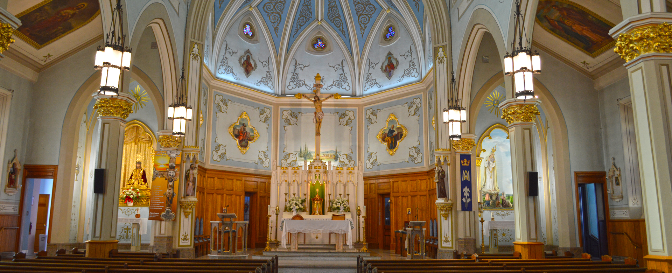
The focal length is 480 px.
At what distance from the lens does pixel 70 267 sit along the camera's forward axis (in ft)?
19.7

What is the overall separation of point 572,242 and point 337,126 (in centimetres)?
969

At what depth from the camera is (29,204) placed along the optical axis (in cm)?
1370

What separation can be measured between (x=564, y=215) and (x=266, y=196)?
10.6m

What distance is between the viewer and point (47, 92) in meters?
13.6

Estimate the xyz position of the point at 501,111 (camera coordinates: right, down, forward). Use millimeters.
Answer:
(5874, -891, 17203)

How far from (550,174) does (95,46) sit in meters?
14.3

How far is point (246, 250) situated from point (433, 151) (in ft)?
24.2

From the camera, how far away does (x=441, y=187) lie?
43.5ft

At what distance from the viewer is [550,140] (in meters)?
15.3

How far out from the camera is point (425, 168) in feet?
56.6

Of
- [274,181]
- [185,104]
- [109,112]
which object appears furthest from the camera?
[274,181]

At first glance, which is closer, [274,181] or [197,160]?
[197,160]

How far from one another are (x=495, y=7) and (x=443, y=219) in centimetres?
588

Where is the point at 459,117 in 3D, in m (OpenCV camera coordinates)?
(2.89, -0.46, 11.34)

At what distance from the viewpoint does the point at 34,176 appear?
13.2m

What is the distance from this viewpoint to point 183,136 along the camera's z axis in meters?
12.1

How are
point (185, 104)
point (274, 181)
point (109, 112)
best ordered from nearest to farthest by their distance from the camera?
point (109, 112) < point (185, 104) < point (274, 181)

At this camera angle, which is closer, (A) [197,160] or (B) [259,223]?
(A) [197,160]

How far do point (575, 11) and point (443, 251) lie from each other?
6998 millimetres

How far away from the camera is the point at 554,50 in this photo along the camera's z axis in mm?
13852

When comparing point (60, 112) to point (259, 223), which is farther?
point (259, 223)

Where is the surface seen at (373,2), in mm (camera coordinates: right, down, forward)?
(1481, -5333, 19203)
